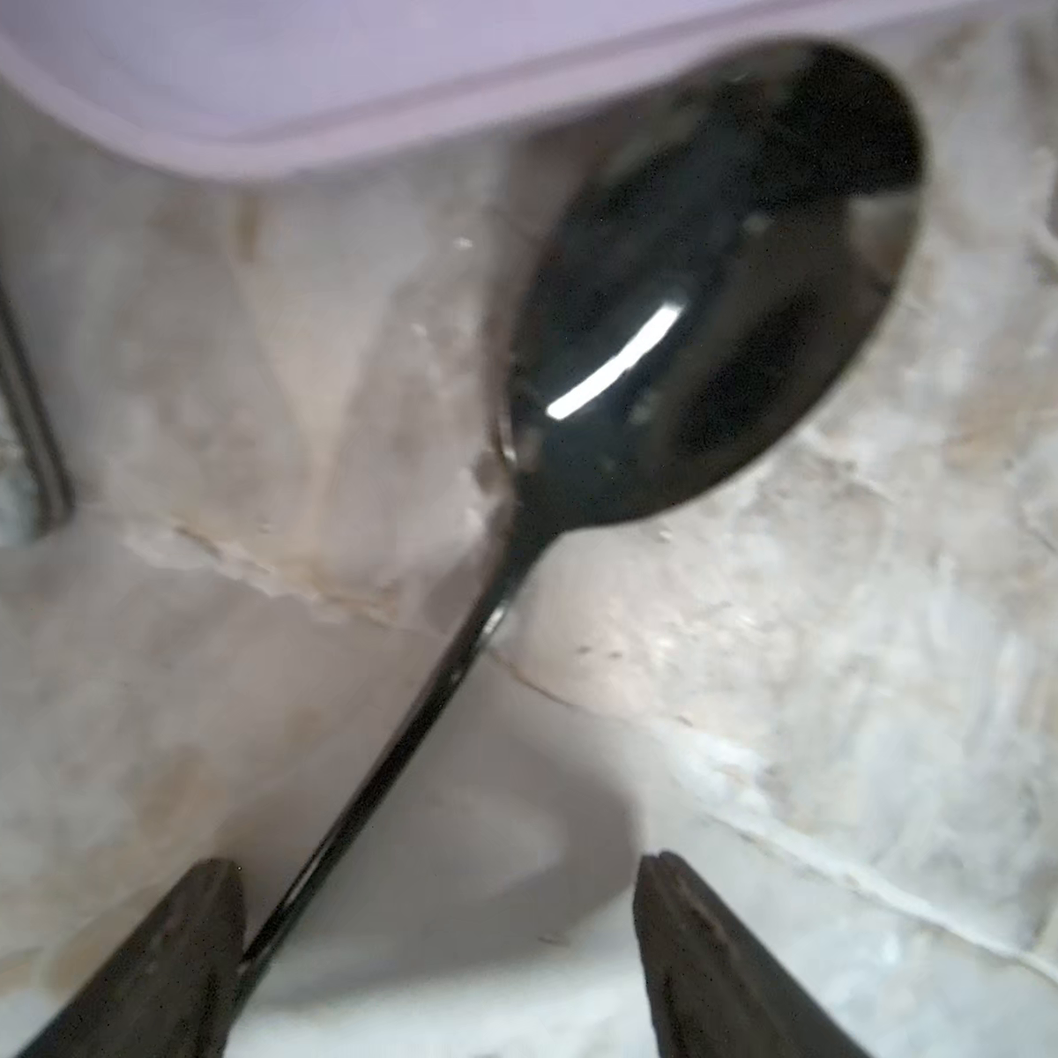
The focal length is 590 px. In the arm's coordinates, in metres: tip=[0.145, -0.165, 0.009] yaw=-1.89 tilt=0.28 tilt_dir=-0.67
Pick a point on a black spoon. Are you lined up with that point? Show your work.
Black spoon: at (706, 292)
Going straight down, the gripper lands at: (442, 871)
Error right in the picture: about 0.029 m
Error up in the picture: about 0.081 m
Picture right, in the arm's axes = (cos(yaw), sin(yaw)) = (cos(-1.89), sin(-1.89)) = (-0.314, -0.949)
Picture up, in the arm's axes = (-sin(yaw), cos(yaw)) = (0.949, -0.314)
Move = error right * picture right + error up * picture up = 0.029 * (-0.314, -0.949) + 0.081 * (0.949, -0.314) = (0.068, -0.053) m
New position = tip + move = (0.145, -0.165) + (0.068, -0.053) = (0.213, -0.218) m
Length of the move = sqrt(0.068^2 + (-0.053)^2) = 0.086 m
Lined up (within 0.02 m)? 0.086 >= 0.02, so no
